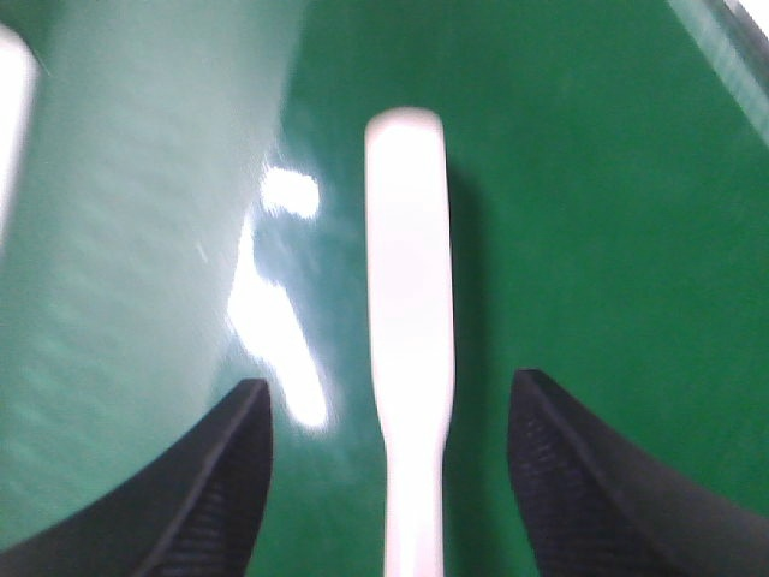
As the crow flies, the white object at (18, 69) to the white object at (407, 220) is 28.7 cm.
